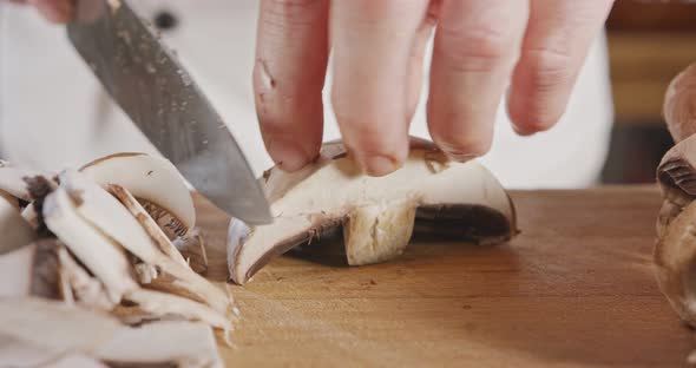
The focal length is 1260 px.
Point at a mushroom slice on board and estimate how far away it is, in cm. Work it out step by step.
Pixel: (372, 208)
Endpoints: (230, 224), (506, 194)
Span in the image = √((506 - 230)² + (224 - 194)²) = 278 px
Real span ≈ 6.6 cm
Distance from the camera = focal length · real span / span in the image = 1260 · 6.6 / 278 = 29.9 cm
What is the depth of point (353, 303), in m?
0.283
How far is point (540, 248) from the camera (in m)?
0.317
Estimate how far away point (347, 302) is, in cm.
28.3
